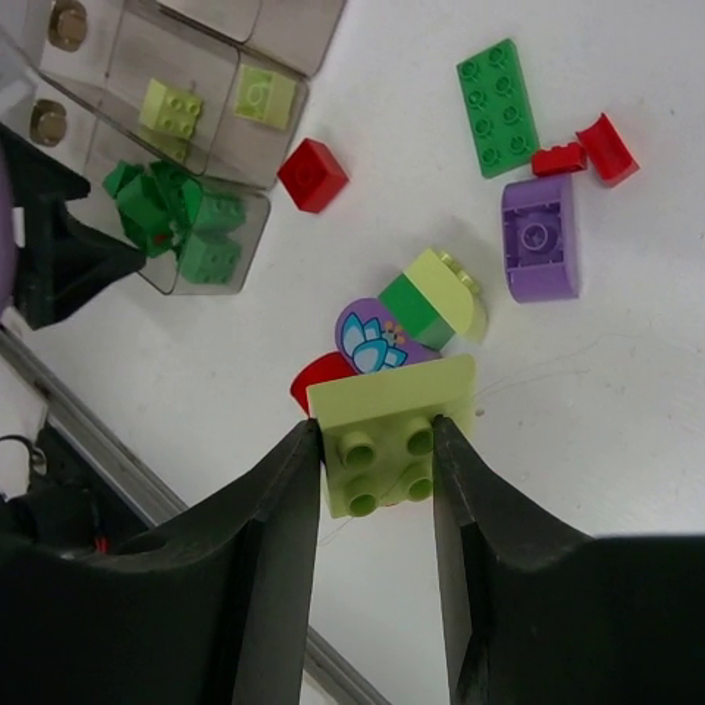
The translation of the purple brick at pixel (541,265) that puts it where the red square at pixel (313,176) is, in camera coordinates, is 121 millimetres left, 65 millimetres up and 73 millimetres forward.
In this photo, the way the yellow-green brick at pixel (375,417) must go, left or right, to reach the purple brick at pixel (541,265) is right.
Vertical direction of the yellow-green brick at pixel (375,417) from the red square in the frame: down
the purple brick at pixel (541,265) is the destination; in depth from the camera, the yellow-green brick at pixel (375,417) goes farther
